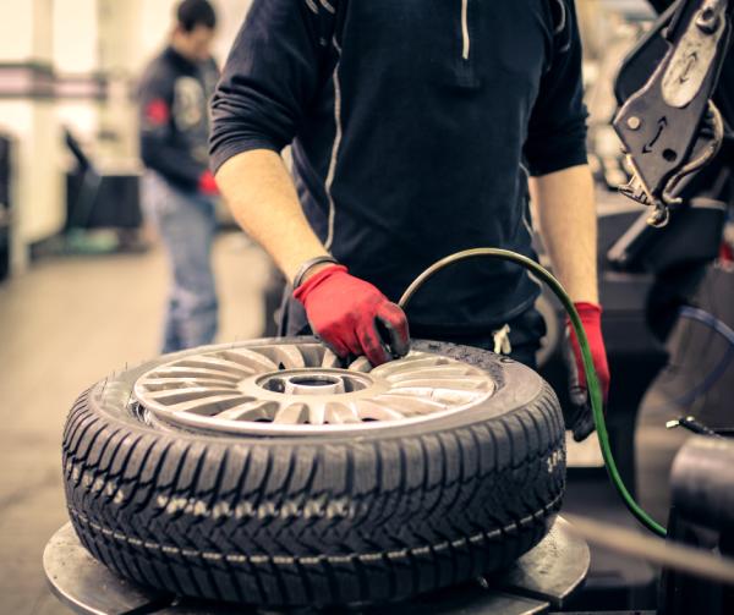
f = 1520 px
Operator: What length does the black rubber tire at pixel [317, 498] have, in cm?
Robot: 60.8
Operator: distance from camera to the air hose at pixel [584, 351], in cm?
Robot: 233.3
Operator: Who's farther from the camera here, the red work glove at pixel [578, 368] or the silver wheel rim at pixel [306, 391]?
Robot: red work glove
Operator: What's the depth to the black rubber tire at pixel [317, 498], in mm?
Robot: 1846
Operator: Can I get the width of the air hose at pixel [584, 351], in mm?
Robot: 13
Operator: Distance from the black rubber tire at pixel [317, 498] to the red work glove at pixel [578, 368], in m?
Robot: 0.862
